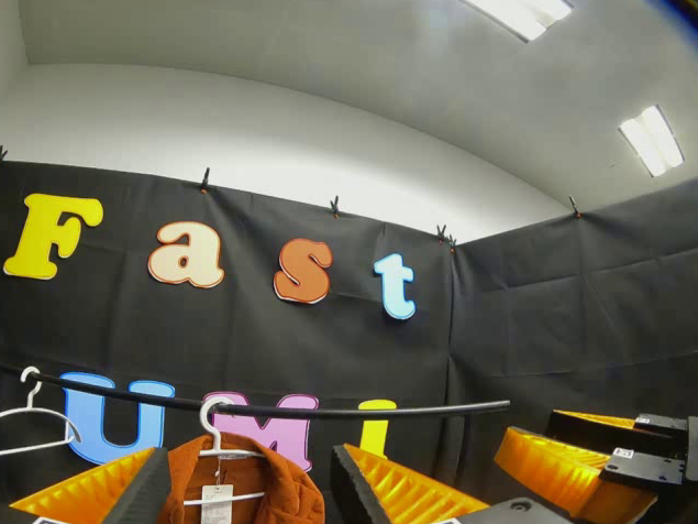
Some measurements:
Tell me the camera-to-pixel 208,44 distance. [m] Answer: about 1.75 m
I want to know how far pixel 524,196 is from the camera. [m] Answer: about 2.64 m
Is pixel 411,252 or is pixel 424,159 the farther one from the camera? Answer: pixel 424,159
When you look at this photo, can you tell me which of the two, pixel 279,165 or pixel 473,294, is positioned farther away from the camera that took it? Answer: pixel 279,165
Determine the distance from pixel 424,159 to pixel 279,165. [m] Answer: about 1.03 m
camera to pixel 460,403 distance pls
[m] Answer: about 1.16 m
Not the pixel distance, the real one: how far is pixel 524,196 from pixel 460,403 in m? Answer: about 2.18 m
